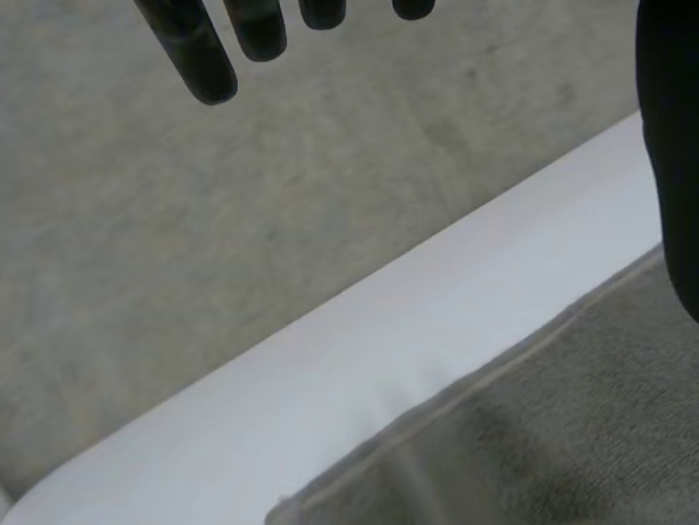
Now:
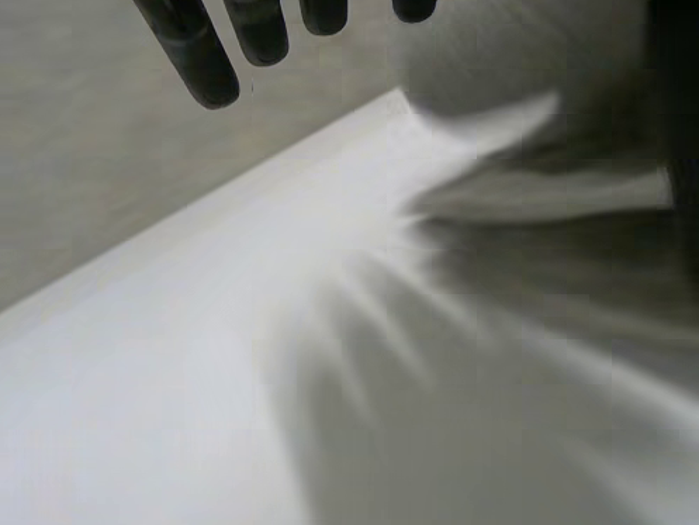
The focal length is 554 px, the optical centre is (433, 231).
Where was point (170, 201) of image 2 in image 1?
[293, 308]
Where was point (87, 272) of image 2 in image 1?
[219, 382]
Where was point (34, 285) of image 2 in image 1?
[165, 392]
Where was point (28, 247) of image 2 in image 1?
[163, 355]
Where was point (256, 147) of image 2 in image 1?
[374, 253]
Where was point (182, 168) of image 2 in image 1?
[305, 275]
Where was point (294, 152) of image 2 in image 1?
[414, 259]
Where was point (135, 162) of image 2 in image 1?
[263, 271]
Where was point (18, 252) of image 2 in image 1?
[154, 360]
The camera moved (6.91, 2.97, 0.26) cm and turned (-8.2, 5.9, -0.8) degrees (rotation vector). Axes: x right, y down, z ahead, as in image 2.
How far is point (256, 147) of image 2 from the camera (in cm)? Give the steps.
Same point in image 1: (374, 253)
Lens distortion: small
With the camera's turn undone = (374, 253) rotated by (8.2, -5.9, 0.8) degrees = (315, 172)
Parallax in x = 315 - 256 = 59 px
Pixels from centre = 315 - 433 = -118 px
Depth = (focal length * move right - pixels from centre * move ahead) / parallax = (554 * 6.91 - (-118) * 0.26) / 59 = (3828.14 - (-30.68)) / 59 = 3858.82 / 59 = 65.4 cm
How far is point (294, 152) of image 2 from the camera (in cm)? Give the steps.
Same point in image 1: (414, 259)
Lens distortion: small
With the camera's turn undone = (414, 259) rotated by (8.2, -5.9, 0.8) degrees = (356, 179)
Parallax in x = 356 - 294 = 62 px
Pixels from centre = 356 - 433 = -77 px
Depth = (focal length * move right - pixels from centre * move ahead) / parallax = (554 * 6.91 - (-77) * 0.26) / 62 = (3828.14 - (-20.02)) / 62 = 3848.16 / 62 = 62.1 cm
